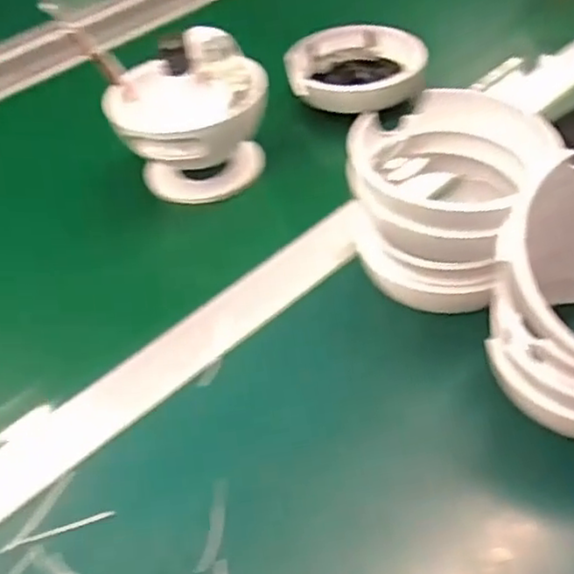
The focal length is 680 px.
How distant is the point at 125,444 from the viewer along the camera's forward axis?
1.320ft

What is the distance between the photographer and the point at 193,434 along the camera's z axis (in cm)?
42.1

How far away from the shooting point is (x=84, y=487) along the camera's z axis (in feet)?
1.26

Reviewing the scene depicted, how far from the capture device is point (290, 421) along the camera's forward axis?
1.431 feet

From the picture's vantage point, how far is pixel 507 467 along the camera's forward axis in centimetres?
39.7

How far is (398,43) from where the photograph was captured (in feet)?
2.06

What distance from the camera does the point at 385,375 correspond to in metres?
0.44

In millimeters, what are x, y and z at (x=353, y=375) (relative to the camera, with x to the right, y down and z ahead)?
(43, 58, 443)

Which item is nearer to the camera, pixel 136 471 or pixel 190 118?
pixel 136 471

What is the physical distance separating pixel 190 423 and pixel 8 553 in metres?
0.12

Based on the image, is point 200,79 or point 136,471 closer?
point 136,471

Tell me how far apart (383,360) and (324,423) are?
5.6 cm

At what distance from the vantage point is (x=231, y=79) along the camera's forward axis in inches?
21.31

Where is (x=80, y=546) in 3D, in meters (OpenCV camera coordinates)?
(-0.112, 0.141, 0.371)

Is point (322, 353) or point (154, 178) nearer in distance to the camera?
point (322, 353)

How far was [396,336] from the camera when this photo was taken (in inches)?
17.44

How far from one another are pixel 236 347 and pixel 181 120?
0.628 ft

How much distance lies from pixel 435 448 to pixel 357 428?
0.05 m

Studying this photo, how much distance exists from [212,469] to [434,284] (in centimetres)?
17.9

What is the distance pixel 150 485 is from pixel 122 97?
306 mm

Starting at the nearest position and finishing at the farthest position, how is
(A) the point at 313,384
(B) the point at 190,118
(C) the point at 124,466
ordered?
(C) the point at 124,466 → (A) the point at 313,384 → (B) the point at 190,118

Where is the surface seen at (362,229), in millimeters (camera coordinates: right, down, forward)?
(50, -38, 450)

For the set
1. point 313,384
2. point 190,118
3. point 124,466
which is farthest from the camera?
point 190,118
